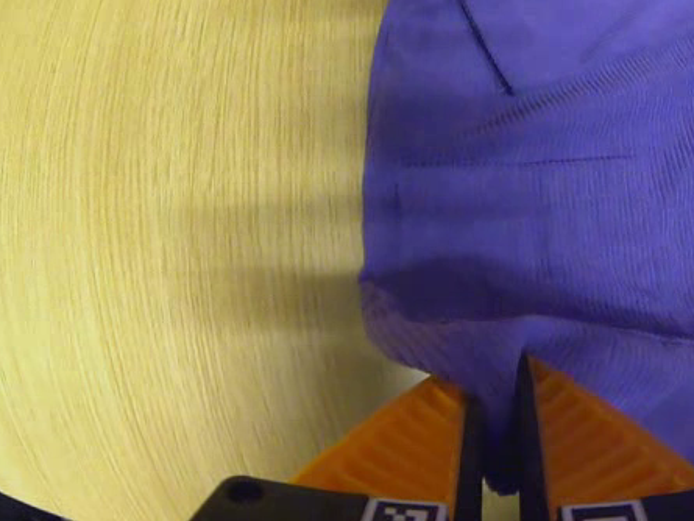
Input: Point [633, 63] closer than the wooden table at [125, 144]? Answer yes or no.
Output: Yes
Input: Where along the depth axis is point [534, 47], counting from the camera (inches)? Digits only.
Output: 9.0
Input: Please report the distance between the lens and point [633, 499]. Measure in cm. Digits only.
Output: 7.0
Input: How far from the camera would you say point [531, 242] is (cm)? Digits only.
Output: 22.4
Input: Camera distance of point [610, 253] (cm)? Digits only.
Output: 21.6
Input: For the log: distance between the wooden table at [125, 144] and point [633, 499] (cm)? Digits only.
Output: 28.9
